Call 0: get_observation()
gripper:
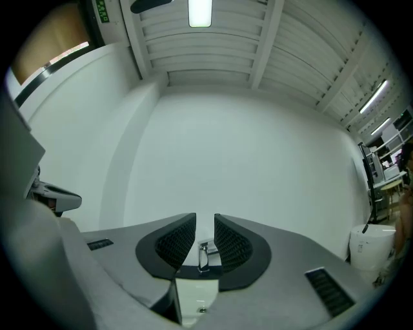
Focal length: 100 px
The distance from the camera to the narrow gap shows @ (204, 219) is 23 inches.
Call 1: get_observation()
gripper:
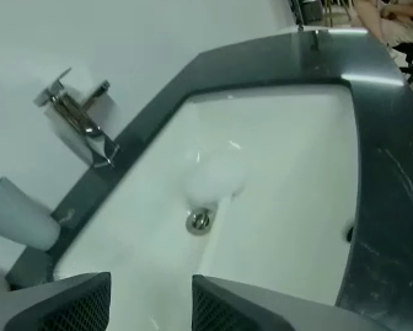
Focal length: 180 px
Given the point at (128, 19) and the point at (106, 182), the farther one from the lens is the point at (128, 19).
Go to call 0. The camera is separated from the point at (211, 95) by 46 inches.
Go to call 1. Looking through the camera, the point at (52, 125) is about 11 inches away.
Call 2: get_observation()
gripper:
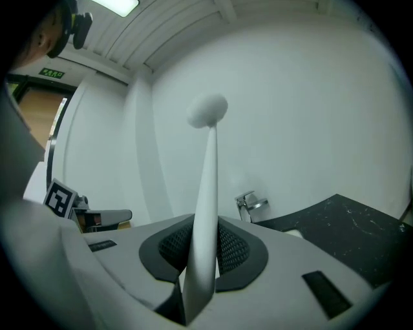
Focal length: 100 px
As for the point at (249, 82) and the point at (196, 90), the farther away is the point at (196, 90).
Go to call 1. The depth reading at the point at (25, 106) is 9 inches.
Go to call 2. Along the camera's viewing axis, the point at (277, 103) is 18 inches out.
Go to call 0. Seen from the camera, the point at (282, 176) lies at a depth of 27 inches.
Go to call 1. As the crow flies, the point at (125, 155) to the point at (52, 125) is 6 inches.
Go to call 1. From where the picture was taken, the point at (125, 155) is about 13 inches away.
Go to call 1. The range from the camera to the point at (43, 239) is 8 inches.
